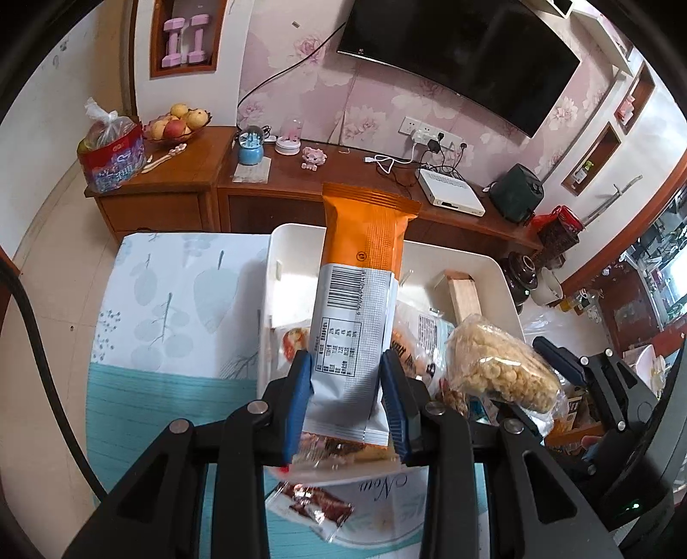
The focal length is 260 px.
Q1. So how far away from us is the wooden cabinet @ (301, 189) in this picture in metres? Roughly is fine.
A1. 0.88 meters

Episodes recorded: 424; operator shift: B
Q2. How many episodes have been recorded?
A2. A total of 424 episodes have been recorded.

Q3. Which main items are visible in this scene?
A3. Television, fruit, dumbbells, packaged snacks, white container, tablecloth, wooden furniture, gripper

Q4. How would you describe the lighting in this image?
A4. The room is brightly and fairly evenly lit, so most objects are clearly visible.

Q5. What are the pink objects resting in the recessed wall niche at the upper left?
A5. They are a pair of dumbbells.

